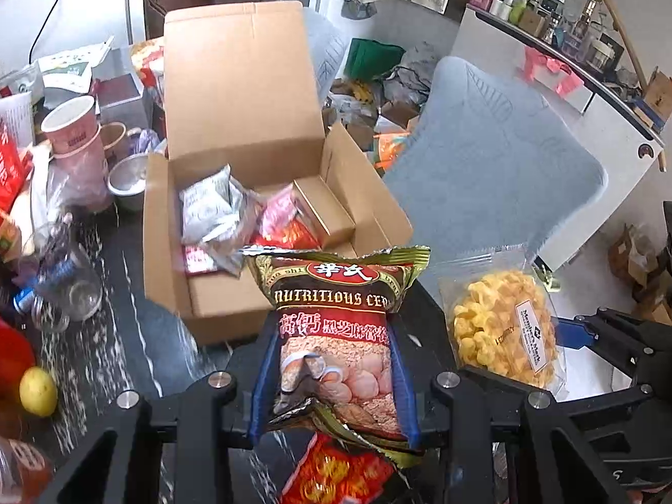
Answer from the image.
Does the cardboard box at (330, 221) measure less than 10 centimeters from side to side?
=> Yes
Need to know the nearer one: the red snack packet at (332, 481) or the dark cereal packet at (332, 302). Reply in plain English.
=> The dark cereal packet, it seems.
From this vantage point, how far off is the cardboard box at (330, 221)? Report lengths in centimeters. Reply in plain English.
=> Close to 40.5 centimeters.
